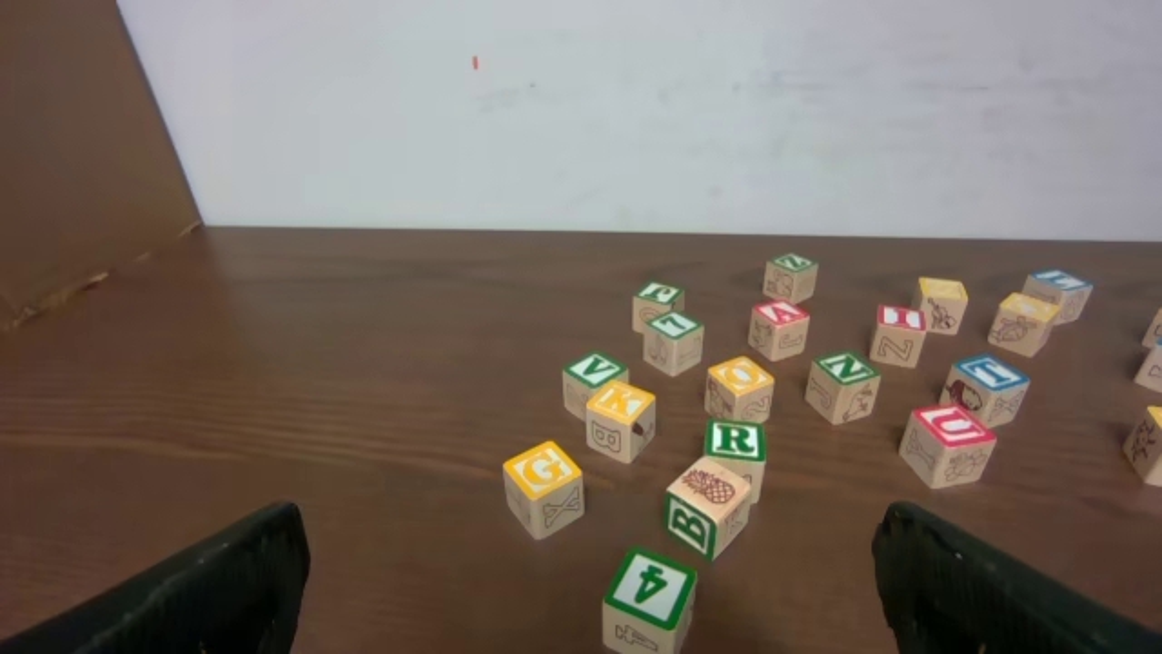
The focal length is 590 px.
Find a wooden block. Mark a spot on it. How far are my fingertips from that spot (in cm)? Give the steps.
Where the fingertips would meet: pixel (579, 536), depth ≈ 9.5 cm
Wooden block: pixel (541, 473), depth ≈ 28.9 cm
Forward = object depth - fingertip depth = 28.9 - 9.5 = 19.4 cm
Right of the fingertips ≈ -2.0 cm
Down from the fingertips ≈ 3.8 cm
Distance = √(forward² + right² + down²) = √(19.4² + (-2.0)² + 3.8²) = 19.9 cm
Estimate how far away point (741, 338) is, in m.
0.438
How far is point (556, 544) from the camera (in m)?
0.290
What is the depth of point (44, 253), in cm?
51.6
